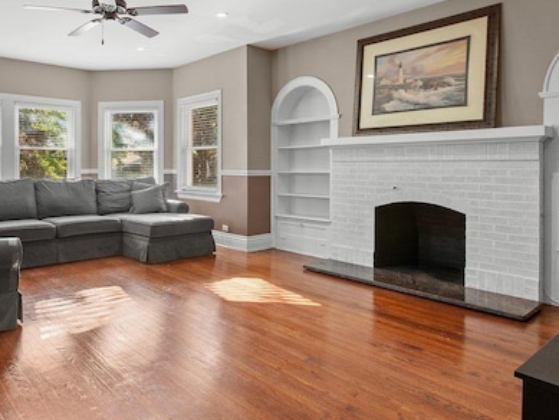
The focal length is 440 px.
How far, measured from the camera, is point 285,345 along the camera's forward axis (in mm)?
2977

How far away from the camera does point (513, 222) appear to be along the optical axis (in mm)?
4231

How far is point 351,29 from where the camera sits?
5.34m

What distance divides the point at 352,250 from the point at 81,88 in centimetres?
504

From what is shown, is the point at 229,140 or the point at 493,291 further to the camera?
the point at 229,140

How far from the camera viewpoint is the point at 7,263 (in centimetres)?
281

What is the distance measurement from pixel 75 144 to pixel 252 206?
323 cm

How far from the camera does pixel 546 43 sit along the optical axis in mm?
4119

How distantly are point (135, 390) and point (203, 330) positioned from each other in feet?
2.98

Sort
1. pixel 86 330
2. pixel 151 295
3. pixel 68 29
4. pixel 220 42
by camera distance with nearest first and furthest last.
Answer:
pixel 86 330, pixel 151 295, pixel 68 29, pixel 220 42

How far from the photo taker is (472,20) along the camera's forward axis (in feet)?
14.6

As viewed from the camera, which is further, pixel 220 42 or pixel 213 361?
pixel 220 42

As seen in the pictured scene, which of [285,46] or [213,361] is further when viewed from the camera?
[285,46]

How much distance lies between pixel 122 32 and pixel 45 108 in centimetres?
238

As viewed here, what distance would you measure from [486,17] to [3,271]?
4710 millimetres

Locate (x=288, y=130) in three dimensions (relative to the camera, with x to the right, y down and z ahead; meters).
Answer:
(0.09, -1.16, 6.34)

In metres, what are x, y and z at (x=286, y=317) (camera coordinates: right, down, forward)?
(0.03, 0.82, 3.53)

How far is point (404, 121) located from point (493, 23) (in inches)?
46.3

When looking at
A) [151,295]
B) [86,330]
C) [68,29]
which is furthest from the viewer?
[68,29]

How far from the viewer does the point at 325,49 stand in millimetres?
5610

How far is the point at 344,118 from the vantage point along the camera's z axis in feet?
18.0

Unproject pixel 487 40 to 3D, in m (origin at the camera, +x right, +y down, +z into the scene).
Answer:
(1.92, -1.60, 4.37)

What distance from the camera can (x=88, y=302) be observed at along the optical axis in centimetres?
361
